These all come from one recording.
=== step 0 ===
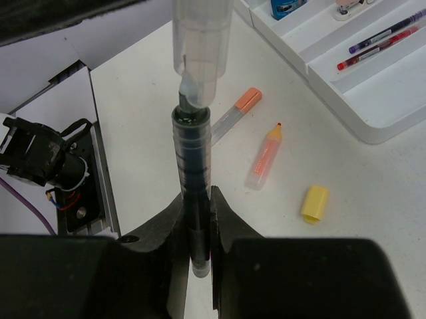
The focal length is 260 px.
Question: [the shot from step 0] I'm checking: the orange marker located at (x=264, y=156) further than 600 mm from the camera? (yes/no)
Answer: No.

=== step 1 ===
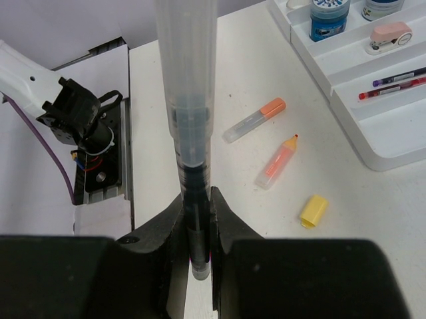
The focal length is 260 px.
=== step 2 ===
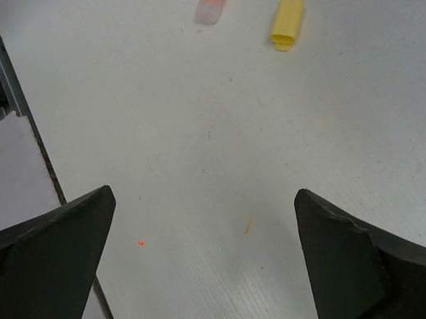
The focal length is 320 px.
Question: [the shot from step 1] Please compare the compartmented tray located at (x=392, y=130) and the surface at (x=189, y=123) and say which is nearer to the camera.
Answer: surface at (x=189, y=123)

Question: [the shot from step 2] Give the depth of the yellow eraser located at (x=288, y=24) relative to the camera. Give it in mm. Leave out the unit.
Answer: 280

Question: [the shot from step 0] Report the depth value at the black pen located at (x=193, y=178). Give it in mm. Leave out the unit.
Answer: 81

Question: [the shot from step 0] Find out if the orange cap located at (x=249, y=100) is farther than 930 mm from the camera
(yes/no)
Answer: No.

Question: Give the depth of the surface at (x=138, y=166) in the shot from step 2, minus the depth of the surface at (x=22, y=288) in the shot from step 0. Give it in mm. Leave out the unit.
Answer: 274

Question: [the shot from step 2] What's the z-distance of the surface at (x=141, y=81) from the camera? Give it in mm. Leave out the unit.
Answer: 327

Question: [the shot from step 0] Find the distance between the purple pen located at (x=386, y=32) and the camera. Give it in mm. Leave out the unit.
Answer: 371

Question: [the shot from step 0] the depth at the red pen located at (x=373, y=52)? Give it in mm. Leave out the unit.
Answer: 370

